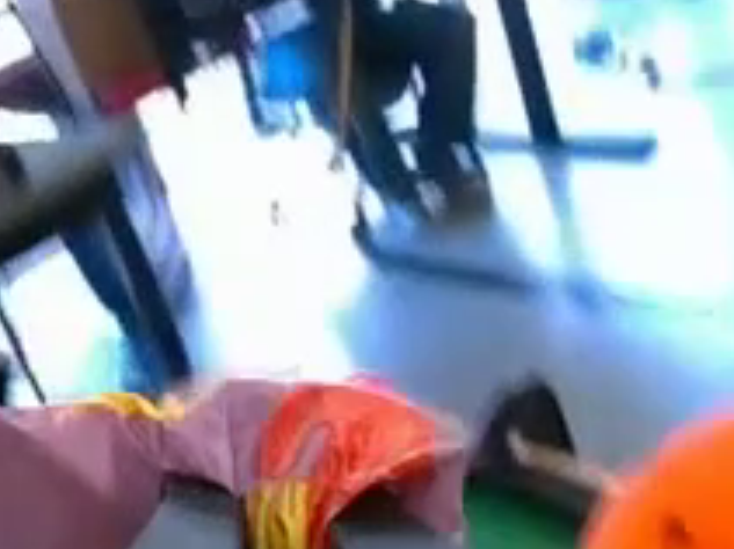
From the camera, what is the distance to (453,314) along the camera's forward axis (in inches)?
110.83

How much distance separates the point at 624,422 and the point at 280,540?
2.17m

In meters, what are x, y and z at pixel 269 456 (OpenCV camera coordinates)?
(-0.009, 0.016, 0.097)

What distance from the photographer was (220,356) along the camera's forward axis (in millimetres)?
2993

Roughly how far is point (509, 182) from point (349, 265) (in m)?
0.56

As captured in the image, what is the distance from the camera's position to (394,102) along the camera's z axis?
10.663 feet

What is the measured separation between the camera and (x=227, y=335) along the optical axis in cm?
313.1

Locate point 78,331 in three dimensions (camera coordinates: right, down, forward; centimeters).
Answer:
(-83.4, 16.5, 316.9)

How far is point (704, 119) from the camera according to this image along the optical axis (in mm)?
3459

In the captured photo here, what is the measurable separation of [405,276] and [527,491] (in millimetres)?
2496

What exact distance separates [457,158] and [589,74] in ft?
3.01

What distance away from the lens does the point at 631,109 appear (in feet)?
12.04

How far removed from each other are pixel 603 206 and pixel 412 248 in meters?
0.52

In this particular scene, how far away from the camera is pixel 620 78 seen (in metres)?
3.96

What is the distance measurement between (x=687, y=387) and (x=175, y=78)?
1209 mm

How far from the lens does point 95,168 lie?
1024mm

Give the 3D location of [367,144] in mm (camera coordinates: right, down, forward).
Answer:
(-14, -374, 3324)

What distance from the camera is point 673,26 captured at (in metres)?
4.35
